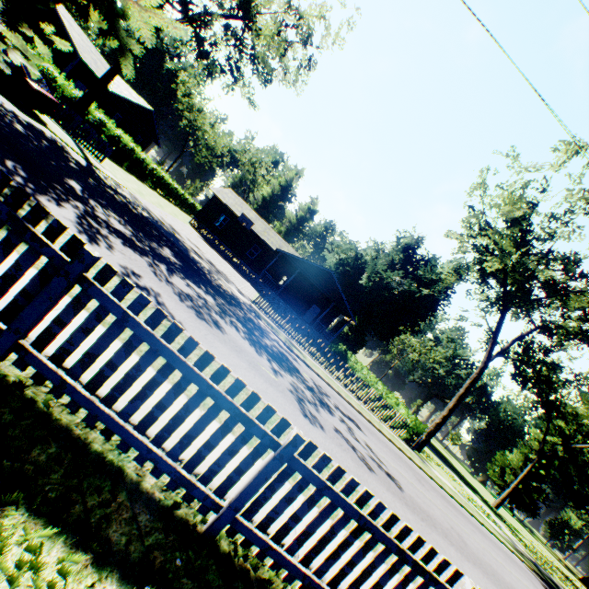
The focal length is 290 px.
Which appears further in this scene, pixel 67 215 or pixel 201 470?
pixel 67 215

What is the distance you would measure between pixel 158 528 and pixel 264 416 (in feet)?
4.03

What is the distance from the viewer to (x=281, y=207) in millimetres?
66688

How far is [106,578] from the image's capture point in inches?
76.9

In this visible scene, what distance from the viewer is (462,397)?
72.8 ft

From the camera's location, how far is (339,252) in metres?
48.6

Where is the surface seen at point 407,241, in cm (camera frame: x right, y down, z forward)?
(1751, -822, 4575)

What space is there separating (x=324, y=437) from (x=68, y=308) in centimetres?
697

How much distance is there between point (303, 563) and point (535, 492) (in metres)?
77.9

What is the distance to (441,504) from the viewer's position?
41.3 feet

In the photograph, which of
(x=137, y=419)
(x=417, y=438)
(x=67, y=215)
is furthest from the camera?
(x=417, y=438)

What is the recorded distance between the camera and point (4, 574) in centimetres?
162

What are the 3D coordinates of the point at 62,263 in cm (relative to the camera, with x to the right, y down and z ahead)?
(-201, -27, 254)

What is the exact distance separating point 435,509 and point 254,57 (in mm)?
26411

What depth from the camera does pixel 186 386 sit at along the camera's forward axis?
2742mm

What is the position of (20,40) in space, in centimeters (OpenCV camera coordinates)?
(-366, -339, 393)

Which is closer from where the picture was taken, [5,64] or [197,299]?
[5,64]

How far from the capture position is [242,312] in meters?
13.6

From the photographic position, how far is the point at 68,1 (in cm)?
301

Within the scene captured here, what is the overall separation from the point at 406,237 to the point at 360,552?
47.8 meters

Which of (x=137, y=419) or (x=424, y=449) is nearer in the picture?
(x=137, y=419)

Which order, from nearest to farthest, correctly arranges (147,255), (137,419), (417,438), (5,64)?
(137,419) → (5,64) → (147,255) → (417,438)

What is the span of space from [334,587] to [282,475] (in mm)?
1339
